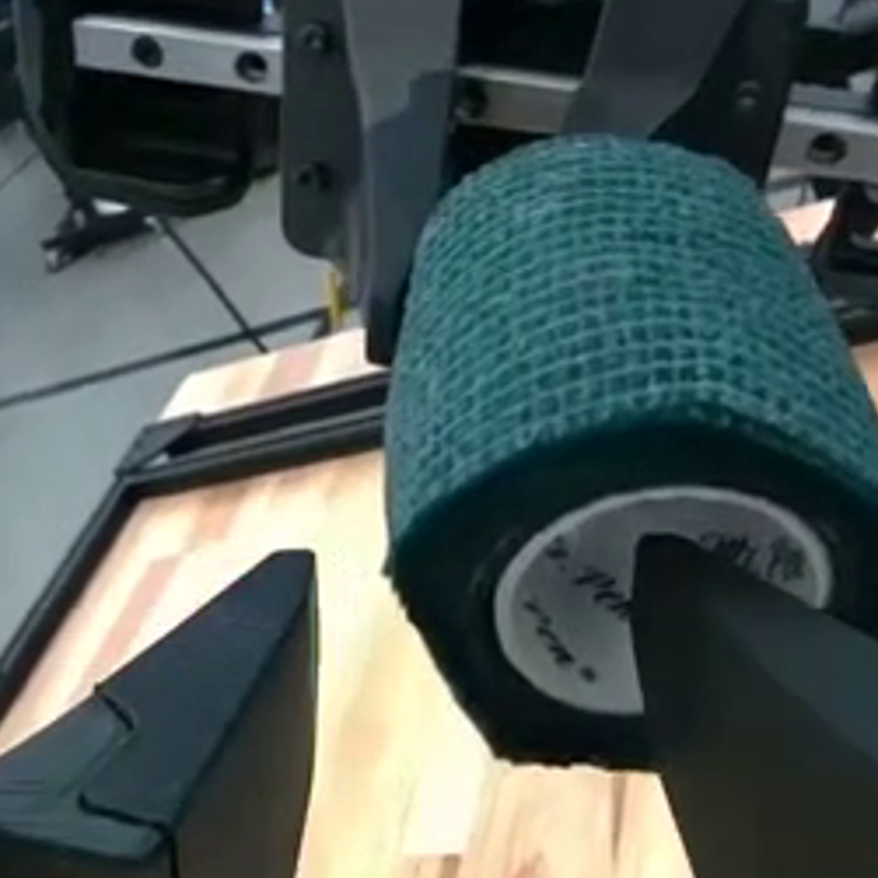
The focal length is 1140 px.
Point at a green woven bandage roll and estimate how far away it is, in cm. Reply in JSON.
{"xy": [631, 397], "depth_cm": 9.2}
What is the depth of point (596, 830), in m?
0.473
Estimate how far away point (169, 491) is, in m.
0.883
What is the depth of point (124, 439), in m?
3.012
